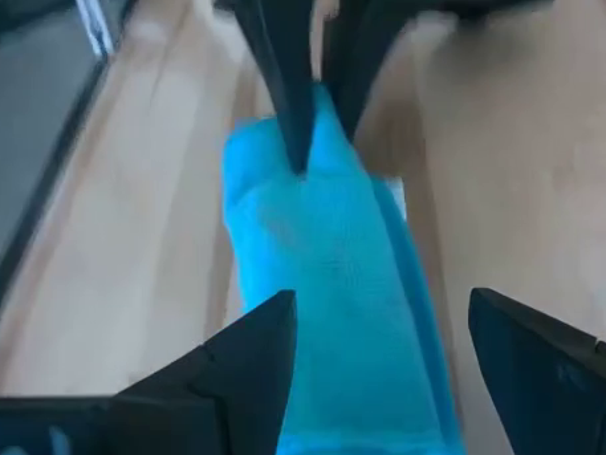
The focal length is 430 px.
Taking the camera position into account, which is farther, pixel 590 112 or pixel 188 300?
pixel 188 300

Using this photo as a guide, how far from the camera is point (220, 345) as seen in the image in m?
0.07

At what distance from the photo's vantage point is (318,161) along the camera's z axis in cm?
17.0

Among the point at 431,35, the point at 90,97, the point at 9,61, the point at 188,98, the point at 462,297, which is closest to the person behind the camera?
the point at 462,297

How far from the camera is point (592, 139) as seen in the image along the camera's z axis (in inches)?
6.04

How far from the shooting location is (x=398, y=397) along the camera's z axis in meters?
0.12

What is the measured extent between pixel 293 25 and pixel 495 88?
9.4 centimetres

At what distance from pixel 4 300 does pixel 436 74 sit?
0.26 meters

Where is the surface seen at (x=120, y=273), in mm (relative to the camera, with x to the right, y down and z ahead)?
(-90, 23, 222)

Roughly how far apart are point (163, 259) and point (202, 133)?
3.26 inches

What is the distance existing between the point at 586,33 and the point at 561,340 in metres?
0.17

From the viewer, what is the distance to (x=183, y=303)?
19.5 centimetres

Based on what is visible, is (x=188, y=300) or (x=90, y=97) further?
(x=90, y=97)

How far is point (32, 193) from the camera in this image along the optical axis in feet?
0.98

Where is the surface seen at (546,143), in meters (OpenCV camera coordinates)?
(0.096, -0.033, 0.161)

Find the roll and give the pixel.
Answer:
[341,308]

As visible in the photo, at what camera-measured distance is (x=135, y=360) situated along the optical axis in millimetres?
189

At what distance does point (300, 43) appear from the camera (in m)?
0.16
